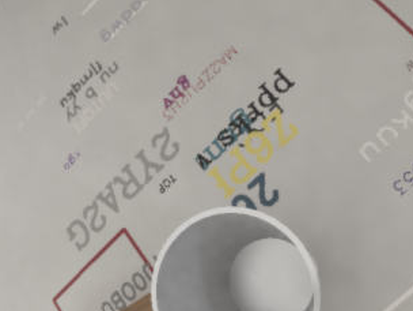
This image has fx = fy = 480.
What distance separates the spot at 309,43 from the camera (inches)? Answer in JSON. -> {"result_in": 12.2}
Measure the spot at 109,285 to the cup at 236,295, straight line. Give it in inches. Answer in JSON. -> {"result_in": 4.0}
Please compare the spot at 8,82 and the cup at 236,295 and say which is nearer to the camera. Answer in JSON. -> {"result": "cup at 236,295"}
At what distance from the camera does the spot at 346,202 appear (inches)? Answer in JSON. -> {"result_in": 11.2}
